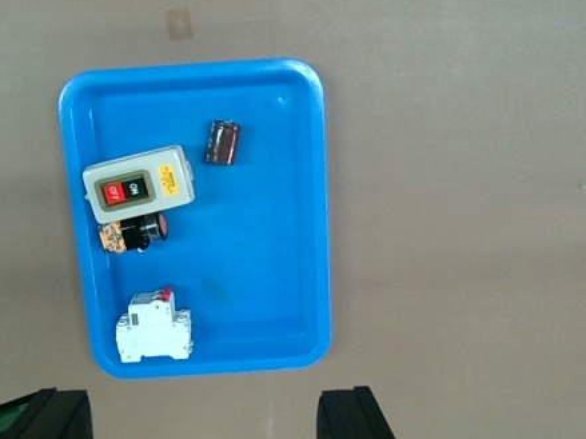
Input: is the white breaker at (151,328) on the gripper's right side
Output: Nope.
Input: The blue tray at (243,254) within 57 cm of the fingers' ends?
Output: Yep.
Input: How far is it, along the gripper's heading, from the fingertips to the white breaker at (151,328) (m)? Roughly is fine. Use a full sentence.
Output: In the pointing direction, the distance still to close between the jaws and the white breaker at (151,328) is 0.38 m.
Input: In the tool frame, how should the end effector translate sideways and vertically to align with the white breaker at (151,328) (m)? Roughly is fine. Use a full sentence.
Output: The sideways and vertical offset from the gripper's axis to the white breaker at (151,328) is 0.08 m to the left and 0.09 m down.
